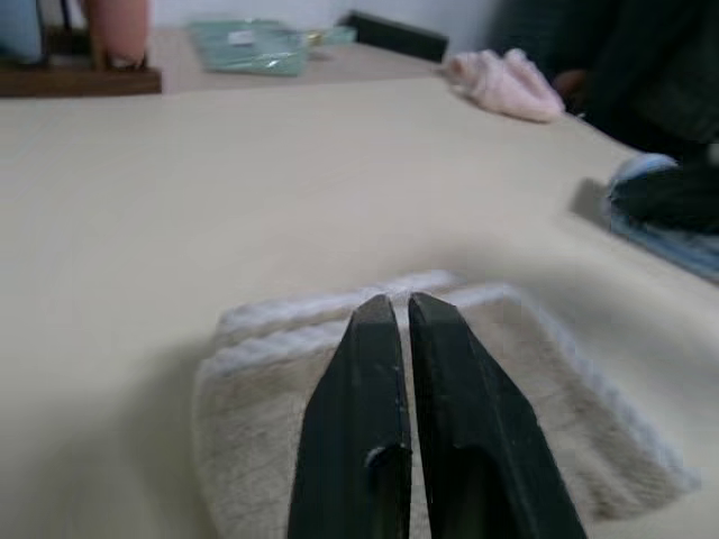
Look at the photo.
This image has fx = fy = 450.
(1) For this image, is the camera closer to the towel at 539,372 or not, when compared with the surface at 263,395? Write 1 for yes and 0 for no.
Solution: 0
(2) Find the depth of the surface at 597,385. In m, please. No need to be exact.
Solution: Roughly 0.18 meters from the viewpoint.
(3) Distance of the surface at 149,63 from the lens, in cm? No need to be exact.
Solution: About 46 centimeters.
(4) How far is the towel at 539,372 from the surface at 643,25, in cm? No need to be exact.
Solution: 96 centimeters or so.
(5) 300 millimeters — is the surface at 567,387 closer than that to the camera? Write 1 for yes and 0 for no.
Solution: 1
